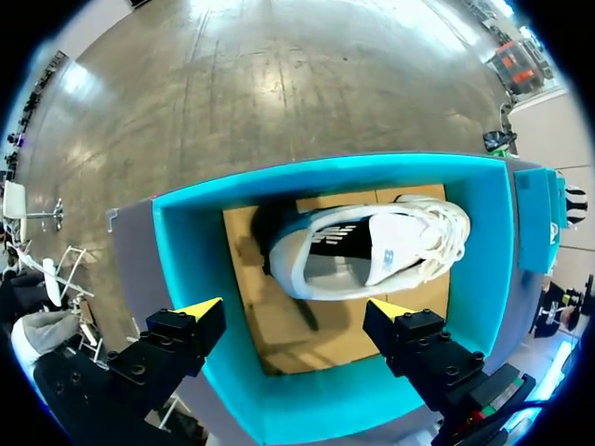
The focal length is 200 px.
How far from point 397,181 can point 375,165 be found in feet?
0.331

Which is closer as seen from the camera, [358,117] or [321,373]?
[321,373]

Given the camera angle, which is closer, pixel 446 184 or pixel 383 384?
pixel 383 384

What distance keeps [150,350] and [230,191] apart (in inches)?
4.26

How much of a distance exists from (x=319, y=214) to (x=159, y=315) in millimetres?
140

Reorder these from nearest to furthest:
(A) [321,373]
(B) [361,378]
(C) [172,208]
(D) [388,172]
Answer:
1. (C) [172,208]
2. (D) [388,172]
3. (B) [361,378]
4. (A) [321,373]

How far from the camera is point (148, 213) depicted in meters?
0.247

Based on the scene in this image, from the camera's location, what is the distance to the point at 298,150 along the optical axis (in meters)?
1.033

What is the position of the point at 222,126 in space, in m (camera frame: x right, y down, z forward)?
(-0.438, -0.597, 1.002)

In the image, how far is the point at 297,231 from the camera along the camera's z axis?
149 millimetres

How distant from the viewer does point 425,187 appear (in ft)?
0.855

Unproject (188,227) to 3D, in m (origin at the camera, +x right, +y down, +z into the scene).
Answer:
(-0.092, 0.000, 0.149)

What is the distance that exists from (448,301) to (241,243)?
15.24 inches

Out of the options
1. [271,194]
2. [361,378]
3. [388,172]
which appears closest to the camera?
[388,172]

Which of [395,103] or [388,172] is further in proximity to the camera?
[395,103]

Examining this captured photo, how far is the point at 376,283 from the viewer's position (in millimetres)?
166

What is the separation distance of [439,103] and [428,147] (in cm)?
55.6

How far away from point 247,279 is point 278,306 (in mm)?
57

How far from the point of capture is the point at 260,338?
25.7 centimetres

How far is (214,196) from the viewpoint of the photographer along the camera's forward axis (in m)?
0.130

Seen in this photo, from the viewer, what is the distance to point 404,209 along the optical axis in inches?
6.24

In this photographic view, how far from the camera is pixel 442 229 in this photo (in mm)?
158

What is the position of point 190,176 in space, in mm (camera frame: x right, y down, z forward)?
(-621, -299, 1005)
